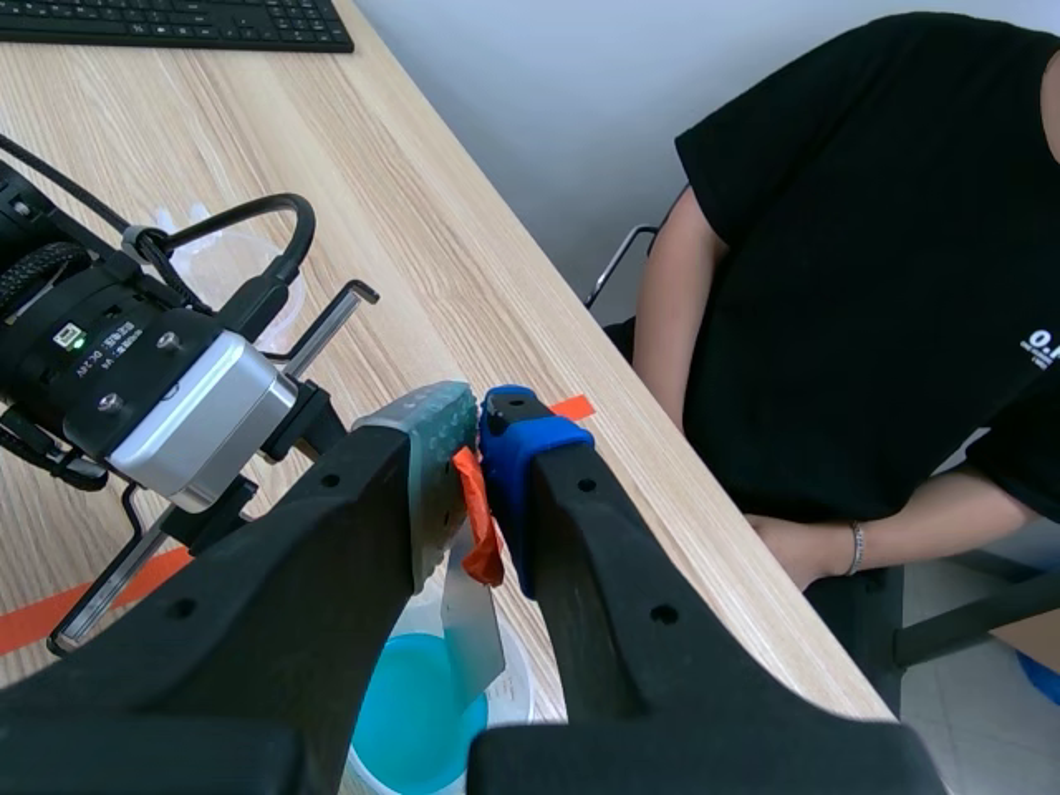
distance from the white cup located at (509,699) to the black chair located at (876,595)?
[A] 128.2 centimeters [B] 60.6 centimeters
A
